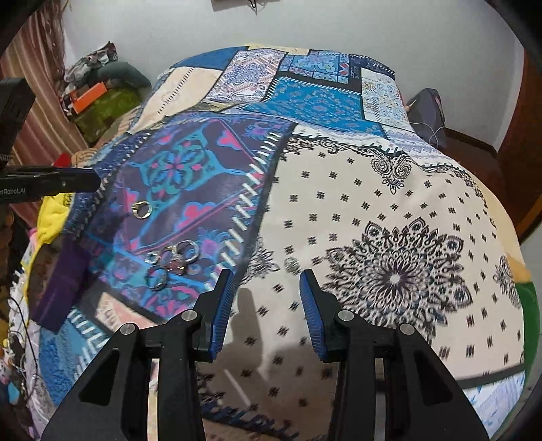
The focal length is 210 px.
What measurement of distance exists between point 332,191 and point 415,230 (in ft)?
0.25

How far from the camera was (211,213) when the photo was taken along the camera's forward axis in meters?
0.17

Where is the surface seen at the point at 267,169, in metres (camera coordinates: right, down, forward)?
(0.003, -0.048, 0.179)

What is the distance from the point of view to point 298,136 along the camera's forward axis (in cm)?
20.7

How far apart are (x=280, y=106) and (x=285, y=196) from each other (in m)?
0.29

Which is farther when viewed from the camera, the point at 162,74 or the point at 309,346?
the point at 162,74

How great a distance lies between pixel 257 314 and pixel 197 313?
0.06m

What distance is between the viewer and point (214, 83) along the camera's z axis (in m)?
0.48

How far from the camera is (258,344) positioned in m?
0.12

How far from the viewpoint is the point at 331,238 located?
155 mm

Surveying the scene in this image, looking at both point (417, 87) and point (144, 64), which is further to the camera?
point (144, 64)

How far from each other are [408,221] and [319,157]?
9.5 cm

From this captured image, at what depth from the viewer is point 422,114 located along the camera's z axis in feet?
2.76

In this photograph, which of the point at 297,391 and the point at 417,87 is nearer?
the point at 297,391

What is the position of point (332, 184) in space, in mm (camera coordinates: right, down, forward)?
(57, -34, 168)

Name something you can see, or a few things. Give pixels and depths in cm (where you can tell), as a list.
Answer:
- dark bag (427, 112): 82.6 cm
- bedspread (373, 221): 15.2 cm
- single ring (141, 209)

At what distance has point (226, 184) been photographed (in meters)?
0.18

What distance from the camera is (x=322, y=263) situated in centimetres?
14.6
